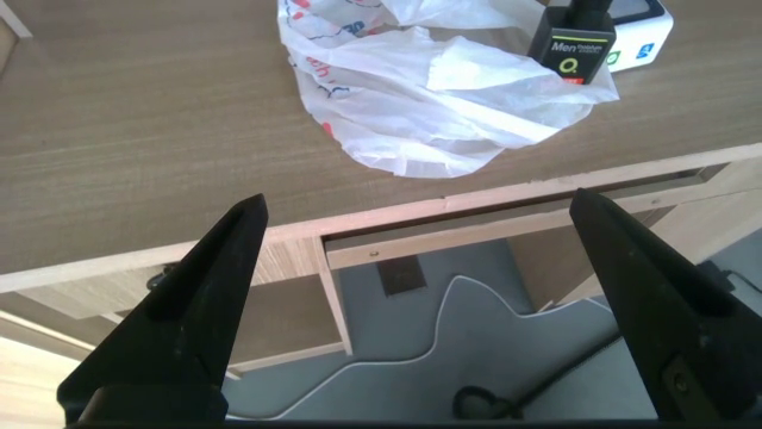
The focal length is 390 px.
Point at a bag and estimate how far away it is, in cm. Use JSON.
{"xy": [405, 97], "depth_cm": 34.4}
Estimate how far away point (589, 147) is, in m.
0.400
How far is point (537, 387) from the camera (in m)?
0.969
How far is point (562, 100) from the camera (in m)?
0.356
